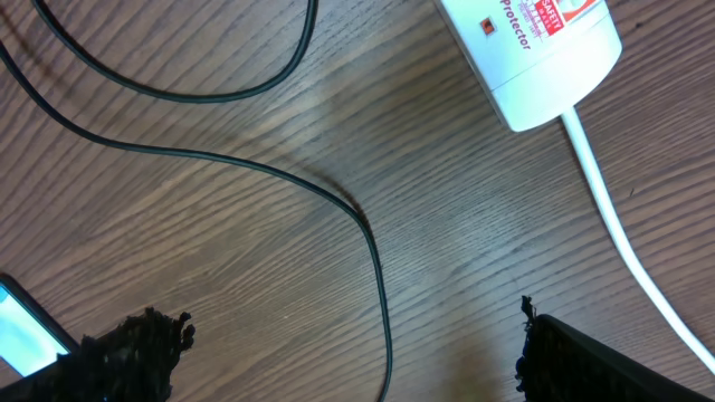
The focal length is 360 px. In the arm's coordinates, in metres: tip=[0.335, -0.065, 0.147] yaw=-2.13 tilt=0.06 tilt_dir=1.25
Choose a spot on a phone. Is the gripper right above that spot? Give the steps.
Phone: pixel (36, 340)
Going straight down, the gripper lands at: (369, 150)
Gap right in the image ≈ -0.296 m
Gap up in the image ≈ -0.183 m
Image right, in the arm's axes = (cos(yaw), sin(yaw)) = (cos(-2.13), sin(-2.13)) = (-0.531, -0.848)
Image up, in the arm's axes = (-sin(yaw), cos(yaw)) = (0.848, -0.531)
Move = gap right × image right + gap up × image up = -0.296 × (-0.531, -0.848) + (-0.183) × (0.848, -0.531) = (0.002, 0.348) m
Goal = tip + move = (0.335, -0.065) + (0.002, 0.348) = (0.337, 0.283) m
Distance to move = √(0.002² + 0.348²) = 0.348 m
Lined up (within 0.02 m)? 0.348 ≥ 0.02, so no
